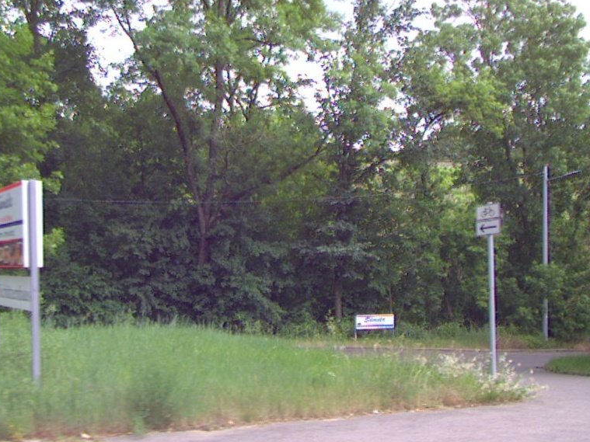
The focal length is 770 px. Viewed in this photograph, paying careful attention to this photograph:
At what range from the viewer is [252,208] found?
36.2 m

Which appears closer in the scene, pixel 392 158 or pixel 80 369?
pixel 80 369

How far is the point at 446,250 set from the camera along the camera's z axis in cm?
3982

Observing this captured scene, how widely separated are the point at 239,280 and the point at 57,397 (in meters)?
28.4

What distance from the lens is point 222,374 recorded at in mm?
9915

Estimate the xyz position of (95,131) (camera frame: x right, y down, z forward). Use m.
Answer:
(-9.67, -4.17, 36.50)

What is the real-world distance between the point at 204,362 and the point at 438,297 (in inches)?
1249

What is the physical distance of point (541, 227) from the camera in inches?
1577

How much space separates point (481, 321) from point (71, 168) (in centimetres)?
2324

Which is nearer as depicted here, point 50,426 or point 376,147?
point 50,426

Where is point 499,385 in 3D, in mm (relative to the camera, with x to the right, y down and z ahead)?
(2968, 2349, 11660)

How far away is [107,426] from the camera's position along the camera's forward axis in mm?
7816

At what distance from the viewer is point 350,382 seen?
34.1 ft

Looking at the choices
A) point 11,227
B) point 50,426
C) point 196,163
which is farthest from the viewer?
point 196,163

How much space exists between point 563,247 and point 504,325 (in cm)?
695

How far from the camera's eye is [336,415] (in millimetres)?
9123

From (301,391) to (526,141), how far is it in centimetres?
3456

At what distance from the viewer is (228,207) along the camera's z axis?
36.1 metres

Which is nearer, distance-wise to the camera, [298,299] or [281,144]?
[281,144]

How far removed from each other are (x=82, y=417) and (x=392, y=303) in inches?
1422

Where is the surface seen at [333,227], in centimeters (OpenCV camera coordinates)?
(179, 36, 3796)

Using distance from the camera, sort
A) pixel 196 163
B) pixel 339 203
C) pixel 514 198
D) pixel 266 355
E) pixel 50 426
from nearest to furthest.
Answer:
pixel 50 426 → pixel 266 355 → pixel 339 203 → pixel 196 163 → pixel 514 198

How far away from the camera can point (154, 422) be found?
26.5 ft
